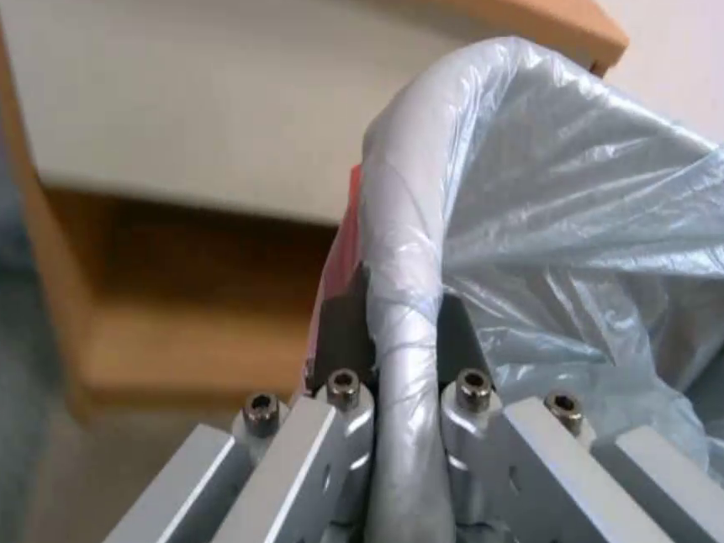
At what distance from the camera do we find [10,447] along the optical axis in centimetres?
38.9

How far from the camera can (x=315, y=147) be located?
299 mm

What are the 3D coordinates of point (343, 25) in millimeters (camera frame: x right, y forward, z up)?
(-11, 243, 109)

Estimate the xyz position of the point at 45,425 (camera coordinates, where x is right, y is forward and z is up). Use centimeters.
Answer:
(-33.0, 41.1, -12.1)

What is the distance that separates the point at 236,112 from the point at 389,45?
105mm

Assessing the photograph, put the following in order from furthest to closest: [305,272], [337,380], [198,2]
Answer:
[305,272] → [198,2] → [337,380]

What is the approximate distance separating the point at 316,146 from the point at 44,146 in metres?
0.181

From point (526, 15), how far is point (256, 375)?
0.375m

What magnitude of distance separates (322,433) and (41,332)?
51.2cm

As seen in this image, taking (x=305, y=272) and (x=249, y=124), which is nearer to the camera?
(x=249, y=124)

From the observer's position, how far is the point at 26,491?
380 mm

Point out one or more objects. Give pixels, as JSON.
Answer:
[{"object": "garbage bag", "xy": [583, 213]}]

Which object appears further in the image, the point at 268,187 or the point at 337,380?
the point at 268,187

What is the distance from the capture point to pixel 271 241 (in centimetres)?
56.9

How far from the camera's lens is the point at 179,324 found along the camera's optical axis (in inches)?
17.92

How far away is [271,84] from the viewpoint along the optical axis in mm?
261

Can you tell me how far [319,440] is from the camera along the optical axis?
0.263ft

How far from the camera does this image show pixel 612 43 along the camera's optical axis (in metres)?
0.266
